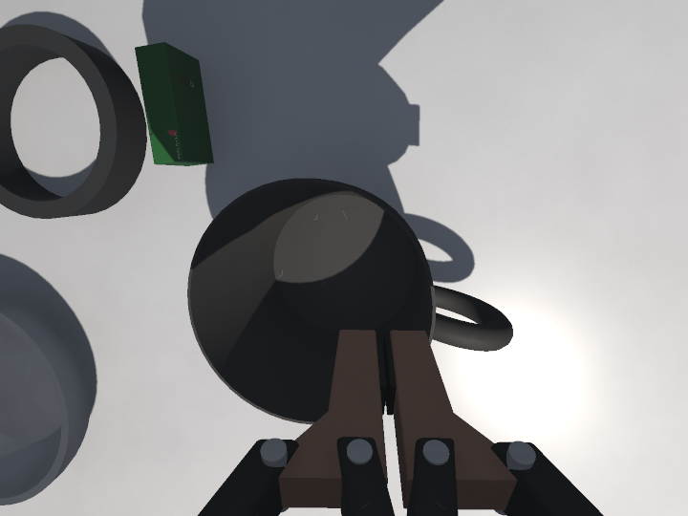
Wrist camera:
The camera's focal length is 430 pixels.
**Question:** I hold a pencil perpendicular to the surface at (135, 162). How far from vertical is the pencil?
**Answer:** 90°.

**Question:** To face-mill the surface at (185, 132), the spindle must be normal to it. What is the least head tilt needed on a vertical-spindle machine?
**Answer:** 90°.

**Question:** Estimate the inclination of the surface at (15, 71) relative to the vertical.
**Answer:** 0°.

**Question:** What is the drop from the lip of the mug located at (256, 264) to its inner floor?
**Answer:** 73 mm.

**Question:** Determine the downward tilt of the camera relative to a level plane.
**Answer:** 76°.

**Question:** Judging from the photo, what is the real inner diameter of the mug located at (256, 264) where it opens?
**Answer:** 88 mm.

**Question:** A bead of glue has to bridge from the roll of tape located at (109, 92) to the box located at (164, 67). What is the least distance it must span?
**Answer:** 21 mm.

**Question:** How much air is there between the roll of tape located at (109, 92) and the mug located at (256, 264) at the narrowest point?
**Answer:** 81 mm.

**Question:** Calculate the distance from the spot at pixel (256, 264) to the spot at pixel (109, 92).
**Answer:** 108 mm.

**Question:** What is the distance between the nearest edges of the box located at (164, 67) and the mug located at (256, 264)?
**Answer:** 45 mm.

